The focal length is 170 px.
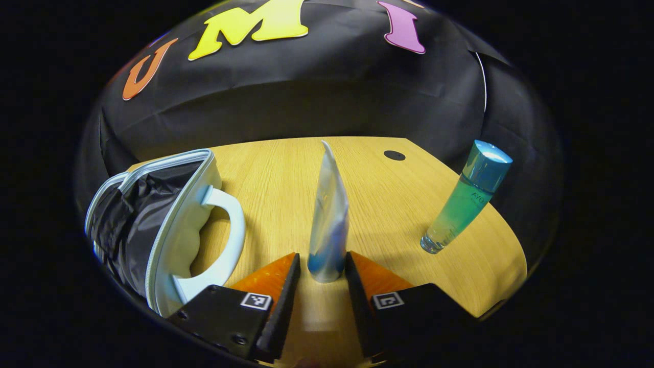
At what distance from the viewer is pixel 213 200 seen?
15.4 centimetres

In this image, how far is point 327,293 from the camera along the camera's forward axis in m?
0.115

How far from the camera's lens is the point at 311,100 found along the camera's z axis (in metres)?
0.361

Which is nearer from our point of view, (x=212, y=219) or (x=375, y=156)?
(x=212, y=219)

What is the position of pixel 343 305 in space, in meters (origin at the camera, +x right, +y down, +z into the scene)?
(0.014, 0.119, 0.103)

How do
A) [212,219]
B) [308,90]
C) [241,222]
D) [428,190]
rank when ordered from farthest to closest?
[308,90], [428,190], [212,219], [241,222]

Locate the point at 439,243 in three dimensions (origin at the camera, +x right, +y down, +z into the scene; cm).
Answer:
(12.4, 7.2, 13.6)

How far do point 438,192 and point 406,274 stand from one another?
199 mm

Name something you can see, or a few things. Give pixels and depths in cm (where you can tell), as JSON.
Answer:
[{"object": "wooden table", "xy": [378, 205], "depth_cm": 22.4}, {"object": "blue cap", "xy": [487, 166]}, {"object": "small white suitcase", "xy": [189, 229]}]

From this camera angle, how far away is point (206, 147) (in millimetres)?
374

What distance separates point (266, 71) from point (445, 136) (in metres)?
0.648

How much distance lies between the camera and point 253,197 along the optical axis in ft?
0.742

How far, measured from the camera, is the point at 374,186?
25.9 cm

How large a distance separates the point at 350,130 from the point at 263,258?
418 millimetres

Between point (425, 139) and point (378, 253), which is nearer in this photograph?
point (378, 253)

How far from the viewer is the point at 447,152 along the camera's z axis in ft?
1.735

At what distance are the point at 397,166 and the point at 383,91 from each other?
0.840ft

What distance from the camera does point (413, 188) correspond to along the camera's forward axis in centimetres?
26.2
